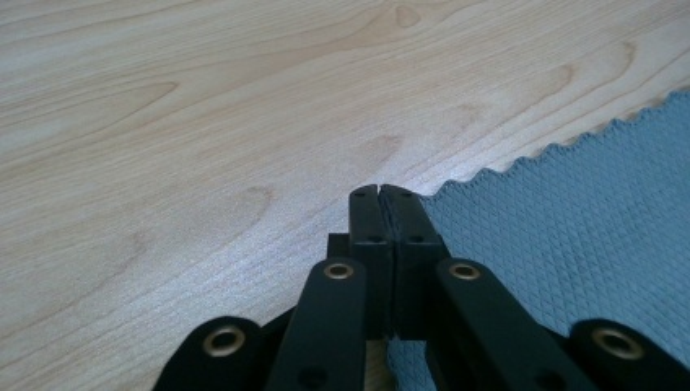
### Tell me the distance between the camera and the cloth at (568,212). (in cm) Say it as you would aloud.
ten centimetres

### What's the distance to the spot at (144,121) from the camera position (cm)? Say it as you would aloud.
thirteen centimetres

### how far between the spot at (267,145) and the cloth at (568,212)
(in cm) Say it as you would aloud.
ten centimetres

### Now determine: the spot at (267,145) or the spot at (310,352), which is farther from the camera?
the spot at (267,145)

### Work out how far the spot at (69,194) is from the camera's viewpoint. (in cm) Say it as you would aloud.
twelve centimetres

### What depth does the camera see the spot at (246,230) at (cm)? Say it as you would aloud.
eleven centimetres

